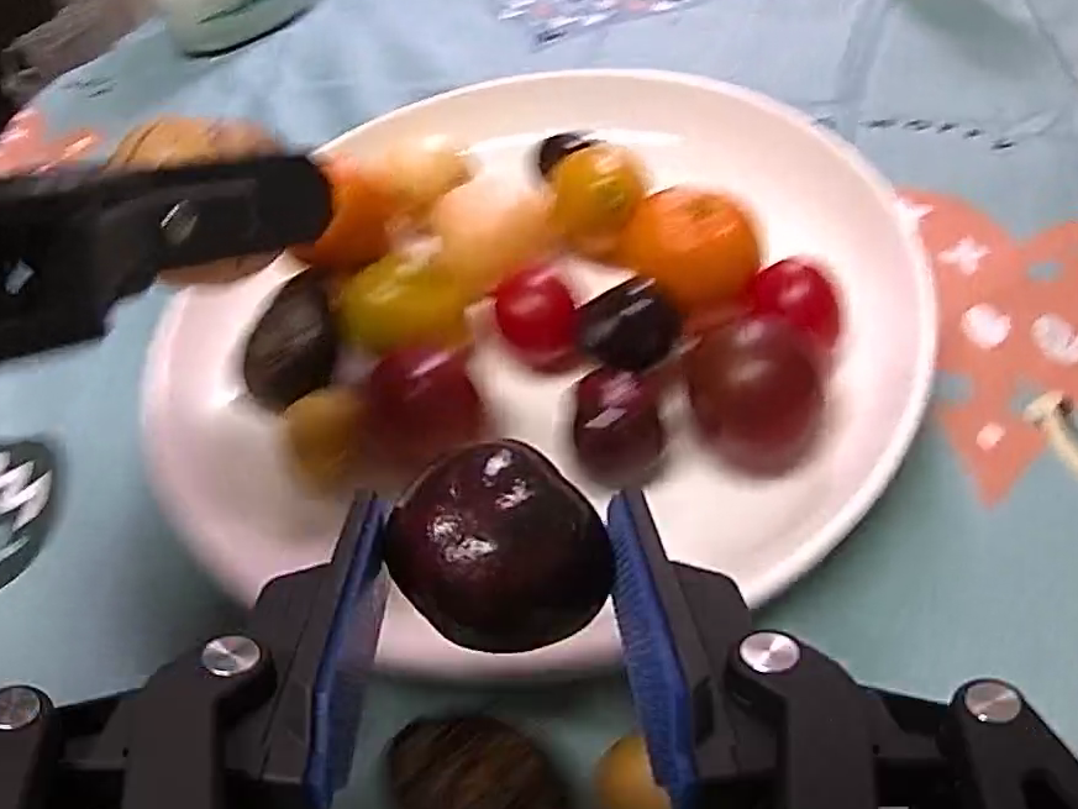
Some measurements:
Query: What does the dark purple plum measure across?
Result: My estimate is 3.4 cm.
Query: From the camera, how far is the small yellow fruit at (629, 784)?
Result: The camera is 13.9 cm from the small yellow fruit at (629, 784).
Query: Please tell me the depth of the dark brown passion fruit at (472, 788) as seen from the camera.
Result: That's 14.3 cm.
